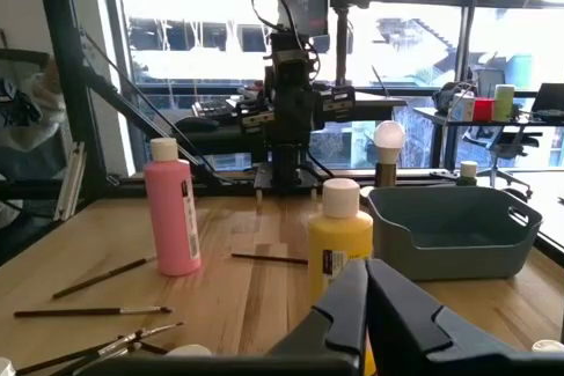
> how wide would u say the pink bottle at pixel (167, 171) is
About 4.7 cm
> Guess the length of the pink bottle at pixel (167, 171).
About 16.4 cm
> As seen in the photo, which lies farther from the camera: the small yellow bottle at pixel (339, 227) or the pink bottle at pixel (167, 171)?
The pink bottle
